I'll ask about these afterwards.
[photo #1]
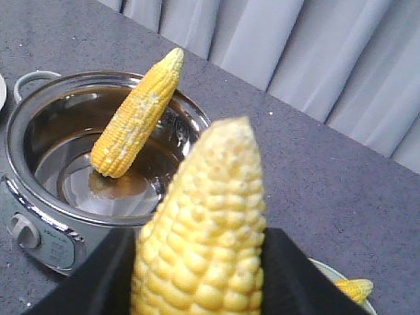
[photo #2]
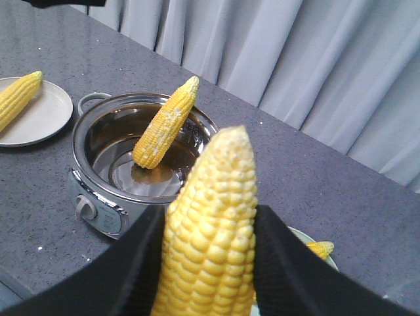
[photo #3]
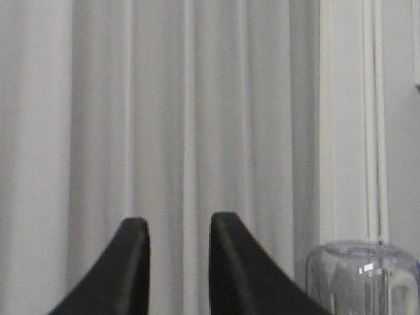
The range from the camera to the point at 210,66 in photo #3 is 0.930m.
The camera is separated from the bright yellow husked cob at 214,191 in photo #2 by 0.106m.
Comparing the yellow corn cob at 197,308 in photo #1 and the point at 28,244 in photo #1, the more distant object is the point at 28,244 in photo #1.
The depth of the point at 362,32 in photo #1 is 0.709m.
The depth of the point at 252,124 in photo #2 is 0.808m.
